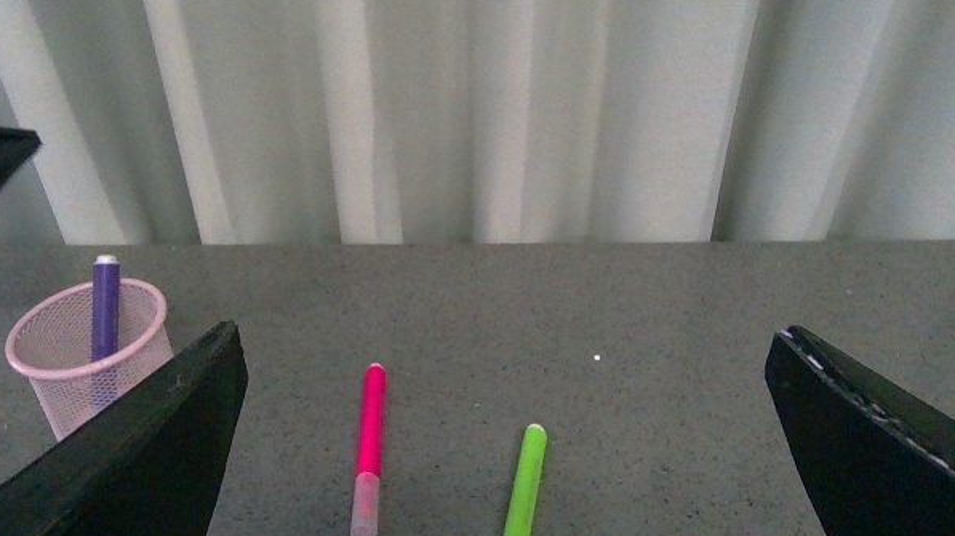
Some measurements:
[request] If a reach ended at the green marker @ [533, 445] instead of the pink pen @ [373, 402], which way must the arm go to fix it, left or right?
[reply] Left.
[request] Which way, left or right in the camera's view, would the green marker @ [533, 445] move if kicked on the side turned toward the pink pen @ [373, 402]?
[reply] Right.
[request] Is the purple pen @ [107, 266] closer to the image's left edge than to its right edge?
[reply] Yes.
